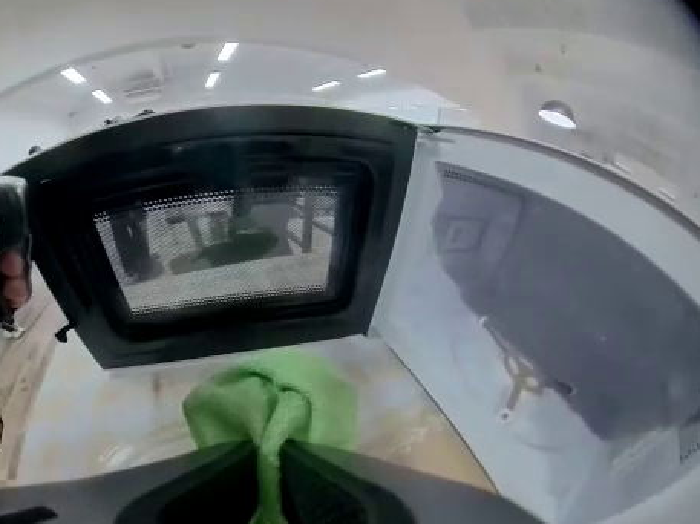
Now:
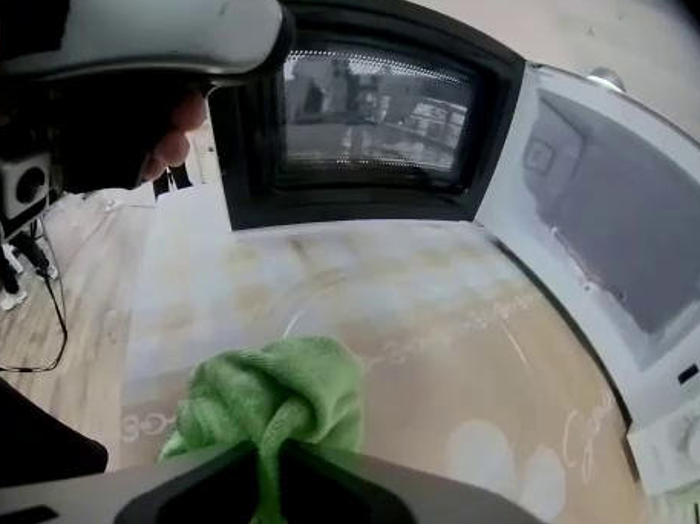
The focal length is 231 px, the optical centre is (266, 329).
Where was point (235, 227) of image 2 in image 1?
[104, 366]
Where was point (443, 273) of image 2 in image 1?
hidden
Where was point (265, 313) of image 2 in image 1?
[107, 464]
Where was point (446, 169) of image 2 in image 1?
[319, 287]
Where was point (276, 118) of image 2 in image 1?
[110, 275]
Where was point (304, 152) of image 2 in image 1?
[148, 299]
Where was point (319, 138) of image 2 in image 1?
[159, 285]
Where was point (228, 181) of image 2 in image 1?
[86, 332]
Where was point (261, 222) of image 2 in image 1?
[127, 361]
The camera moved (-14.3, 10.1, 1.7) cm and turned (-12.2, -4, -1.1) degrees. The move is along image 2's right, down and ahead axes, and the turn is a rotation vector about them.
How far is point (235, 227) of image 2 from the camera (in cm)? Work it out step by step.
In image 1: (104, 366)
Lens distortion: too large to triangulate
Depth ~ 25.2 cm
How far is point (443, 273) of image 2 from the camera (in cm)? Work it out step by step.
In image 1: hidden, so can't triangulate
Depth ~ 21.6 cm
